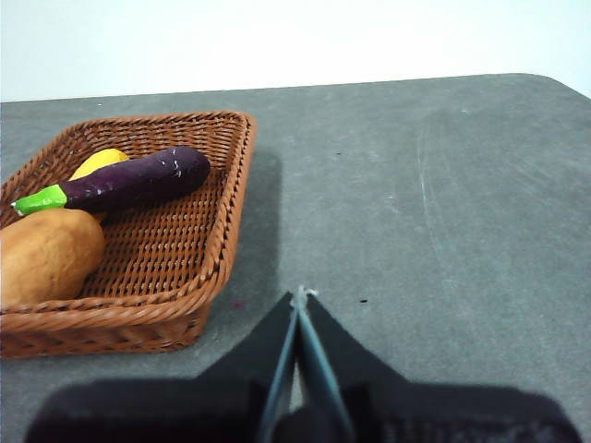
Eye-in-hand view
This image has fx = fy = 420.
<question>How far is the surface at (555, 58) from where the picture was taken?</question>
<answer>Its depth is about 27.9 in.</answer>
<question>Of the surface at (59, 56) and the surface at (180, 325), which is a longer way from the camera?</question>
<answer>Farther: the surface at (59, 56)</answer>
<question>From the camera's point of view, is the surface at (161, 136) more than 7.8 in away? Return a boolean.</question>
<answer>true</answer>
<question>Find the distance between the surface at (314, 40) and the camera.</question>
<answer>26.9 in or so.</answer>
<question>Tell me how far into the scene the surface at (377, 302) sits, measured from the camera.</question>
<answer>Roughly 11.5 in from the viewpoint.</answer>
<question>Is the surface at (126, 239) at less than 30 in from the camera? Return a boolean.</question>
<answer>true</answer>
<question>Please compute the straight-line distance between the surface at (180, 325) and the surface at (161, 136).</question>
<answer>10.5 in</answer>
